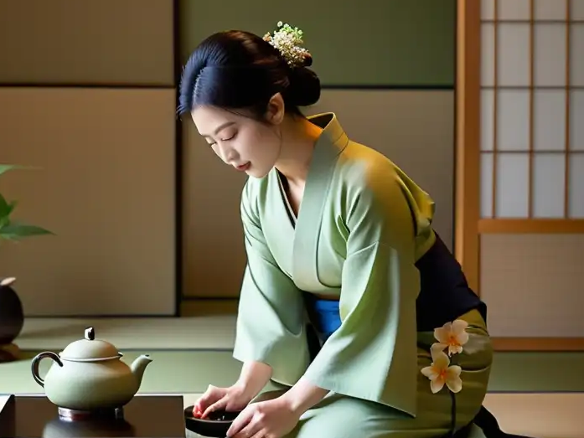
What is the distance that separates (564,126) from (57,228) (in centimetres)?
220

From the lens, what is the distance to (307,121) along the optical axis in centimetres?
256

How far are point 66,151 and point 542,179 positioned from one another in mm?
2027

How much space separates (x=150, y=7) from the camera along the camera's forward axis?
469 cm

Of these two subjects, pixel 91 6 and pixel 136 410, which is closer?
pixel 136 410

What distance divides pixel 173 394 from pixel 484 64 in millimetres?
1885

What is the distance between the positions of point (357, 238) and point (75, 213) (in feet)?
8.61

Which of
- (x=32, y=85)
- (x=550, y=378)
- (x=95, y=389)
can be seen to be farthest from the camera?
(x=32, y=85)

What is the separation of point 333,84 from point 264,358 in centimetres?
245

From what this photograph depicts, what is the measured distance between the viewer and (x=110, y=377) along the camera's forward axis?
244 cm

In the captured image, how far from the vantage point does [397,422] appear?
2375 mm

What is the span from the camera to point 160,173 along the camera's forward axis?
4747mm

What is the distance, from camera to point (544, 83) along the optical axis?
14.2 ft

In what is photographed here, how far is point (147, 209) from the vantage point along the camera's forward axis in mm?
4756

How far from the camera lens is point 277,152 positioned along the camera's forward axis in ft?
8.02

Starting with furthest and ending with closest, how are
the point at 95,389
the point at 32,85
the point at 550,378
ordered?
the point at 32,85, the point at 550,378, the point at 95,389

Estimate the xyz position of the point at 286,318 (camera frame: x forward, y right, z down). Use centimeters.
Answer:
(261, -1, 24)

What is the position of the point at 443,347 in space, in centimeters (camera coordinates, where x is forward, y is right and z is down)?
(250, 35, 30)

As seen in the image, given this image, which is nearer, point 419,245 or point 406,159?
point 419,245

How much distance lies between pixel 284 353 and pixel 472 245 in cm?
183

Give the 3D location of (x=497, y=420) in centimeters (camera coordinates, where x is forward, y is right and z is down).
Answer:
(302, 57, 56)

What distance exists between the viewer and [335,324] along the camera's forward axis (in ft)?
8.41

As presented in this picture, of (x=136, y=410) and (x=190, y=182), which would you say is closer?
(x=136, y=410)
